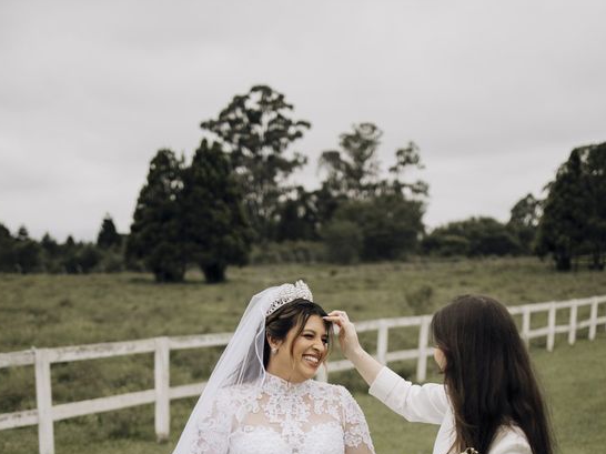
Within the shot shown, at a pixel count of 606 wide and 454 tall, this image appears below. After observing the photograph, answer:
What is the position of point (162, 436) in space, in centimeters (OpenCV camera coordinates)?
(-168, 251, 713)

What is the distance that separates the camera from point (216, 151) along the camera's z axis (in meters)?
35.0

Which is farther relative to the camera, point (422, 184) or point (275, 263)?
point (422, 184)

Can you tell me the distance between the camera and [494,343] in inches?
89.1

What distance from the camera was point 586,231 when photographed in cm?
3956

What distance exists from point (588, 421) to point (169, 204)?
27321 mm

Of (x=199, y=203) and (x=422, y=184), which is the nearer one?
(x=199, y=203)

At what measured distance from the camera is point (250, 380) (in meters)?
3.21

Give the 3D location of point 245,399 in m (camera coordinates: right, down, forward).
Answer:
(-0.29, 0.87, 3.01)

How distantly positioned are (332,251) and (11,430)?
1759 inches

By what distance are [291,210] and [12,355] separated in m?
53.0

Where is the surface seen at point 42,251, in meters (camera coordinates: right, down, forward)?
(-19.31, 1.82, 44.72)

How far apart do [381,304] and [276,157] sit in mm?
34945

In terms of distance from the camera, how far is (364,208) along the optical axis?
58614 millimetres

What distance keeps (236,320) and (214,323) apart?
79 centimetres

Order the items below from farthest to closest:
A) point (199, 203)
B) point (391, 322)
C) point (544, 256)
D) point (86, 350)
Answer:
point (544, 256)
point (199, 203)
point (391, 322)
point (86, 350)

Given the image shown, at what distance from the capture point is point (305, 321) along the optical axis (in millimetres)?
3049

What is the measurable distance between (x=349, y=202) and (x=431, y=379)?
50.0m

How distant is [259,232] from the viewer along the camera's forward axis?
54227mm

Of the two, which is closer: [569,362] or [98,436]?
[98,436]

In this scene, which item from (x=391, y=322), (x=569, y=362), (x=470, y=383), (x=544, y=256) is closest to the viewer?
(x=470, y=383)

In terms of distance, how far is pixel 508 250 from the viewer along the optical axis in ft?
227

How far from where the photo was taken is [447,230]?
72.3 m
